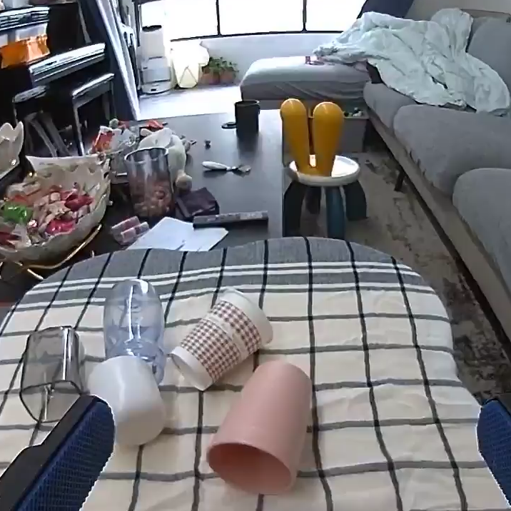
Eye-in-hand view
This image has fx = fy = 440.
The pink cup @ column 271, row 405 is roughly 3 in across.
The true length of the checkered paper cup @ column 235, row 328, not its pixel size, is 4 in.
From where the picture was taken, the checkered paper cup @ column 235, row 328 is about 17 in away.
